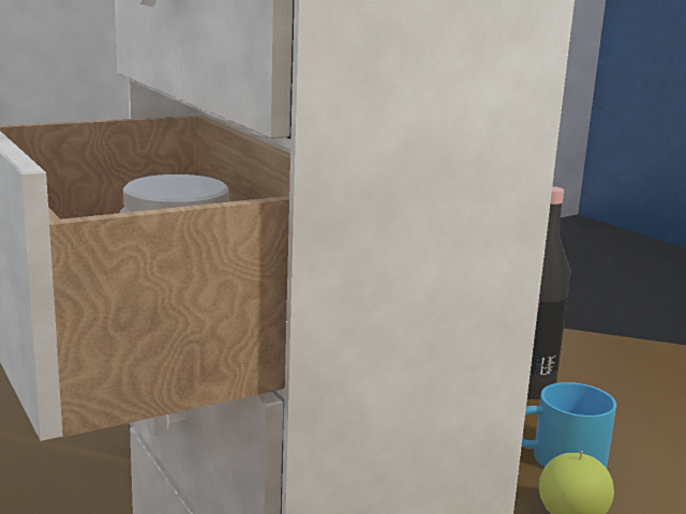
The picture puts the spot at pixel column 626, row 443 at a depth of 118.6 cm.
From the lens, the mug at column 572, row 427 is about 108.5 cm away.
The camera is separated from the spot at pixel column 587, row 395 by 115.9 cm.
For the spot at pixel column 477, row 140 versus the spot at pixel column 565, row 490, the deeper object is the spot at pixel column 565, row 490.
